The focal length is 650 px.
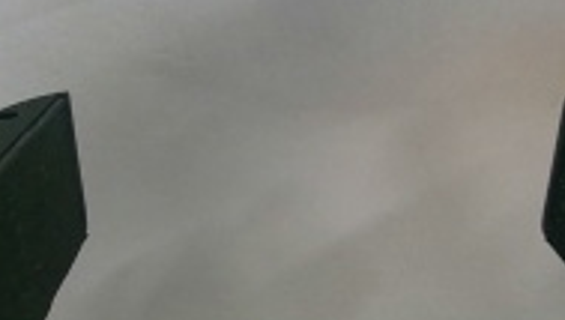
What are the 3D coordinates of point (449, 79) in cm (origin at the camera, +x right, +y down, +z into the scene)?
(4.1, -2.0, 15.8)

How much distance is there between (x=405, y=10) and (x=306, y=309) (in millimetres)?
83

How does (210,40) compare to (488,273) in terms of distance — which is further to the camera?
(210,40)

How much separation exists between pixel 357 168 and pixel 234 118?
0.097ft

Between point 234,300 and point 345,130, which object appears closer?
point 234,300

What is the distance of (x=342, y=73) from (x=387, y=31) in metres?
0.02

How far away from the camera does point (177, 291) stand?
12.6 cm

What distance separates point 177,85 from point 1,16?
0.05 metres

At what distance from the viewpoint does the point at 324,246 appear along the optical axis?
0.438 ft

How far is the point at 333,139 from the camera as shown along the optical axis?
0.15 meters

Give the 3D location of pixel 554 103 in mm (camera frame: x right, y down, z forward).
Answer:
(66, -14, 158)

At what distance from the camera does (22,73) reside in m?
0.15

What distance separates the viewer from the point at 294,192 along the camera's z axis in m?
0.14

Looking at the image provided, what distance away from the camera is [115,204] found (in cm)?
13.3

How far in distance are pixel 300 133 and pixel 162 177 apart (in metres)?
0.03

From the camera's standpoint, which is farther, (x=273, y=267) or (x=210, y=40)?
(x=210, y=40)

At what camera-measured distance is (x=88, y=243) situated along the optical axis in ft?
0.42

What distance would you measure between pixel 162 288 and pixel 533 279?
76 mm

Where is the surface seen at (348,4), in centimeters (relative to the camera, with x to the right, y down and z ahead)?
(1.7, -4.0, 16.6)

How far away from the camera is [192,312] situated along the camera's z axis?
12.4cm

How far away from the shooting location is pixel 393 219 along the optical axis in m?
0.14
